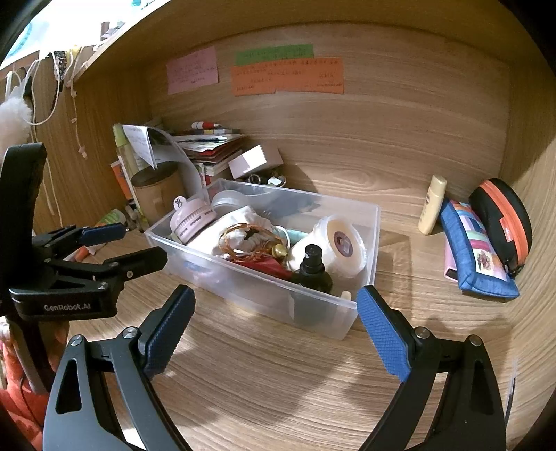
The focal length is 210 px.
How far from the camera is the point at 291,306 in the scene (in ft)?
0.60

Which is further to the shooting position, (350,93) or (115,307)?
(350,93)

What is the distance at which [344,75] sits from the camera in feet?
0.86

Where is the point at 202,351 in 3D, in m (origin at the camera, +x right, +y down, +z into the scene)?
(-0.075, 0.125, 0.187)

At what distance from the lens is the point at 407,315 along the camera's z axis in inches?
7.86

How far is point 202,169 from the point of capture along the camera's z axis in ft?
1.12

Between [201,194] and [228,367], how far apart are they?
0.24 meters

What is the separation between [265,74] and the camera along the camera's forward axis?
0.30 metres

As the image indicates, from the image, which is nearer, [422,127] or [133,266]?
[133,266]

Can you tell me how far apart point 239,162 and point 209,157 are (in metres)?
0.05

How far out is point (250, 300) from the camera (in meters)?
0.21

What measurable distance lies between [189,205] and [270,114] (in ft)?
0.75

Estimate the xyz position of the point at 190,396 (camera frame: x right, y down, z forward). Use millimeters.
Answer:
(-80, 156, 146)

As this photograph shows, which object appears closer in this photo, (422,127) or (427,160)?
(422,127)

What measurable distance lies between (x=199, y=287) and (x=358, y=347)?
20.2 cm

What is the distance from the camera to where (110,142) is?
34.5cm

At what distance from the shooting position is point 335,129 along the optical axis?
1.065 ft
